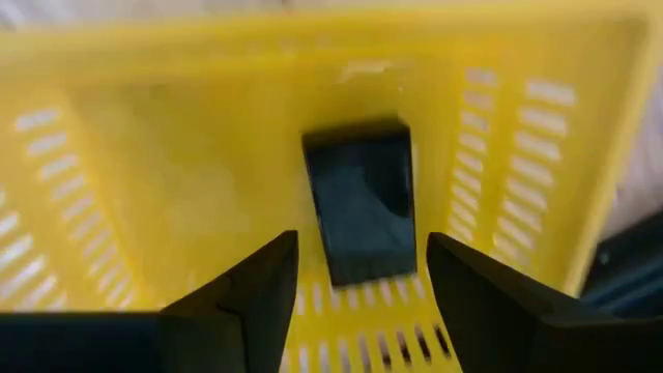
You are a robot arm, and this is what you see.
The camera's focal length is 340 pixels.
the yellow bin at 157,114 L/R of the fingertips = left
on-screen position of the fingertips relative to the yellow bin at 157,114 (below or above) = below
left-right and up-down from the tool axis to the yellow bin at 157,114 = 68 mm left and 40 mm up
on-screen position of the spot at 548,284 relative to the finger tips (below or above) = below
